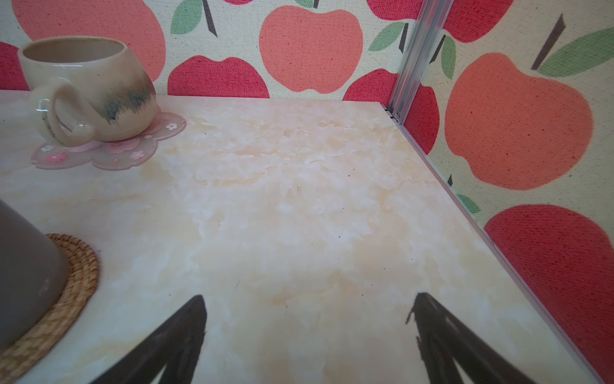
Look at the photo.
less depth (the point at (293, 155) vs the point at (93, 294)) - The point at (93, 294).
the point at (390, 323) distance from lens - 6 inches.
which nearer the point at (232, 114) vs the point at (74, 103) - The point at (74, 103).
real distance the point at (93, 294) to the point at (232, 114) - 10 inches.
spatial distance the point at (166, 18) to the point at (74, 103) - 9 inches.
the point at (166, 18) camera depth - 13 inches.
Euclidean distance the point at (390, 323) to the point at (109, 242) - 9 inches.
